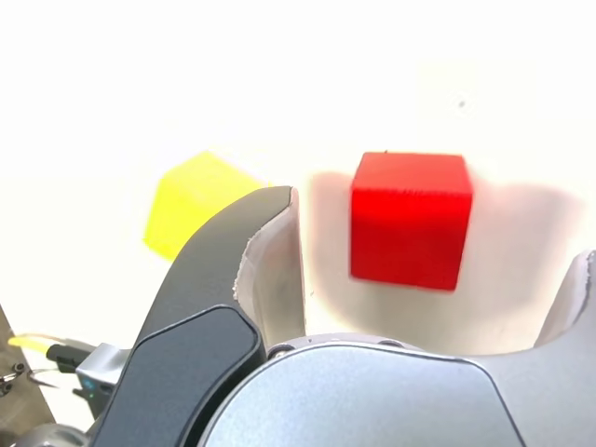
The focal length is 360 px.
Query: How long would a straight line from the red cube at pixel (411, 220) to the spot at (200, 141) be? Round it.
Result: Roughly 11 centimetres.
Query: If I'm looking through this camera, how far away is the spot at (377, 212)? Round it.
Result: Roughly 13 centimetres.
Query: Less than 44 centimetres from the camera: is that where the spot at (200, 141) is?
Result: Yes.
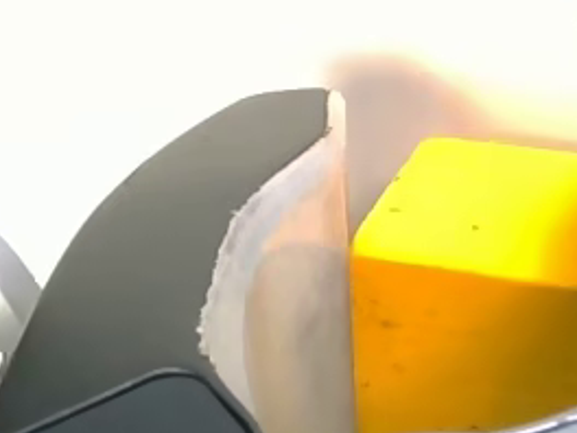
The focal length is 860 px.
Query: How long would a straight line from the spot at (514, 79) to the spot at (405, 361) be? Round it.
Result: Roughly 6 centimetres.
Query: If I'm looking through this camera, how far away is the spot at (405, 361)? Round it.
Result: Roughly 12 centimetres.
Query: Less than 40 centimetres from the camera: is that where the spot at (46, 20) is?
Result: Yes.
